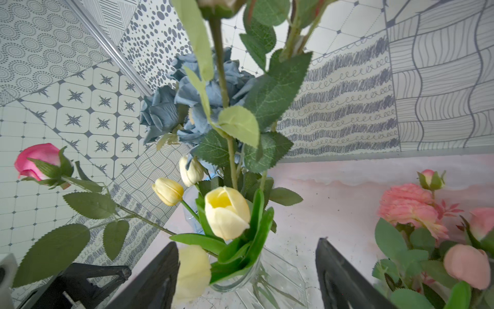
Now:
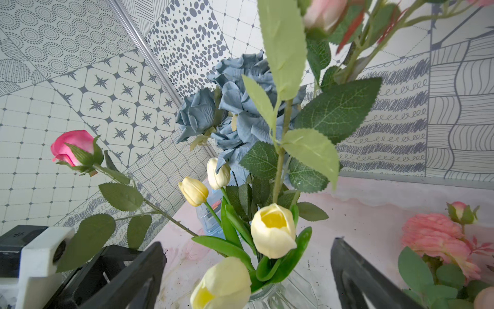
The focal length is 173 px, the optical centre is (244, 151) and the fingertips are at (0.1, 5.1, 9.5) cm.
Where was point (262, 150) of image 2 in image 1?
[215, 137]
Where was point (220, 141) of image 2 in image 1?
[182, 136]
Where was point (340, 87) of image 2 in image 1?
[278, 66]
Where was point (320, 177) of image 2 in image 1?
[268, 155]
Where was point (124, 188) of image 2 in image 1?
[94, 196]
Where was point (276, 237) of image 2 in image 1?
[222, 216]
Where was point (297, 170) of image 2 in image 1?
[249, 153]
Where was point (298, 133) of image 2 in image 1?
[229, 112]
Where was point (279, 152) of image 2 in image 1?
[224, 135]
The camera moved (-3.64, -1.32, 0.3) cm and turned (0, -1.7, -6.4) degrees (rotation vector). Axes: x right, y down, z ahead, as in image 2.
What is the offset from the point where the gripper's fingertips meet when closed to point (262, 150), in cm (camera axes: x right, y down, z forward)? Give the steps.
In image 1: (215, 137)
Lens distortion: small
Without the rotation = (215, 137) rotated by (0, 1.7, 6.4) degrees = (222, 134)
Shift in x = 222 − 262 = -40 px
Pixels from centre = 222 − 244 = -22 px
Depth = (focal length × move right − pixels from centre × move ahead) ÷ shift = (173 × (-3.64) − (-22) × 0.3) ÷ (-40) = (-629.72 − (-6.6)) ÷ (-40) = -623.12 ÷ (-40) = 15.6 cm
Right of the camera = (x − centre x) × depth ÷ focal length = (262 − 244) × 15.6 ÷ 173 = 1.6 cm
Down from the camera = (y − centre y) × depth ÷ focal length = (150 − 151) × 15.6 ÷ 173 = -0.1 cm
From the fingertips = (right, down, depth) − fingertips = (1.6, -0.1, 15.6) − (0.1, 5.1, 9.5) = (1.5, -5.2, 6.1) cm
Between the fingers? no
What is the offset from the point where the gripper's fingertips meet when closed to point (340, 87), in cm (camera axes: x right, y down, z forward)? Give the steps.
In image 1: (278, 66)
Lens distortion: small
Without the rotation = (278, 66) rotated by (0, 1.7, 6.4) degrees = (293, 70)
Shift in x = 293 − 340 = -47 px
Pixels from centre = 293 − 244 = 49 px
Depth = (focal length × move right − pixels from centre × move ahead) ÷ shift = (173 × (-3.64) − 49 × 0.3) ÷ (-47) = (-629.72 − 14.7) ÷ (-47) = -644.42 ÷ (-47) = 13.7 cm
Right of the camera ≈ 7.6 cm
Down from the camera ≈ -4.7 cm
From the fingertips = (right, down, depth) − fingertips = (7.6, -4.7, 13.7) − (0.1, 5.1, 9.5) = (7.5, -9.8, 4.2) cm
Between the fingers? no
